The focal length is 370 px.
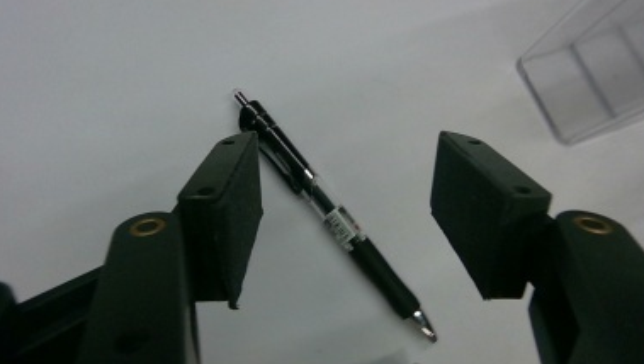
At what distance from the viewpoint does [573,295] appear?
6.2 centimetres

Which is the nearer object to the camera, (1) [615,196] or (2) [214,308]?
(2) [214,308]

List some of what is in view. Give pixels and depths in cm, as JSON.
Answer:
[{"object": "black pen", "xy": [337, 220], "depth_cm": 17.1}]

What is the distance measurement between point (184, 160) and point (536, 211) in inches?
5.96

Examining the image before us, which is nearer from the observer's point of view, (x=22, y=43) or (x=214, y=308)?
(x=214, y=308)

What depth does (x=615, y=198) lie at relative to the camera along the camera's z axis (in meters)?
0.203

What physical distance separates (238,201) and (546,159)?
0.612 feet

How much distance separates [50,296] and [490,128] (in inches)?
8.08

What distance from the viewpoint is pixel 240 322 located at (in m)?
0.161

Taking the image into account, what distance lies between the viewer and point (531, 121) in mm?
210

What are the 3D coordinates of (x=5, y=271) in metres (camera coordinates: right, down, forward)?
(-0.133, 0.037, 0.154)

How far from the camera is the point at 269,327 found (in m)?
0.162

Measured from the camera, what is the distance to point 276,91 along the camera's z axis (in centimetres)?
19.5

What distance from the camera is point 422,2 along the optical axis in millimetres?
224

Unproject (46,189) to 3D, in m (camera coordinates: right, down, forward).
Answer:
(-0.124, 0.003, 0.166)

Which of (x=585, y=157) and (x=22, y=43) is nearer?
(x=22, y=43)

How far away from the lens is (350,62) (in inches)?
8.10

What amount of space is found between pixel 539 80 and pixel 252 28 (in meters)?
0.166
